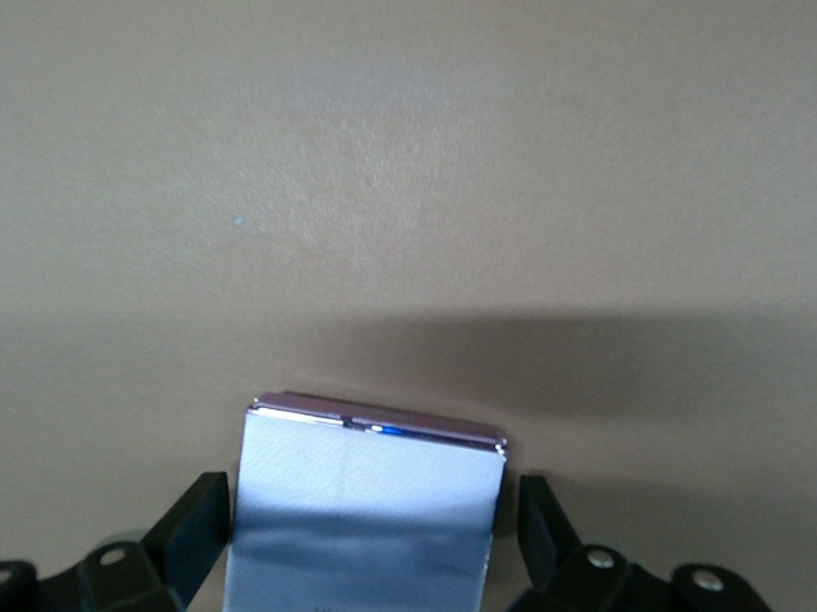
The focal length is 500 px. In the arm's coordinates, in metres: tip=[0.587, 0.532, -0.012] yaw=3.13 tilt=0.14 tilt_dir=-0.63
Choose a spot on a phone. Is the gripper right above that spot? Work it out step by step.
Phone: pixel (364, 510)
Spot straight below the gripper: (379, 487)
Offset right in the picture ≈ 0.001 m
Offset up in the picture ≈ 0.005 m, after correcting for the viewing angle (in raw pixels, the point is below the landing spot)
Picture right, in the arm's axes = (cos(yaw), sin(yaw)) = (cos(3.13), sin(3.13)) = (-1.000, 0.012)
Picture up, in the arm's axes = (-sin(yaw), cos(yaw)) = (-0.012, -1.000)
Move = offset right × picture right + offset up × picture up = 0.001 × (-1.000, 0.012) + 0.005 × (-0.012, -1.000) = (-0.001, -0.005) m
New position = tip + move = (0.587, 0.532) + (-0.001, -0.005) = (0.586, 0.527) m
Length of the move = √((-0.001)² + (-0.005)²) = 0.005 m
Lined up (within 0.02 m)? 0.005 < 0.02, so yes
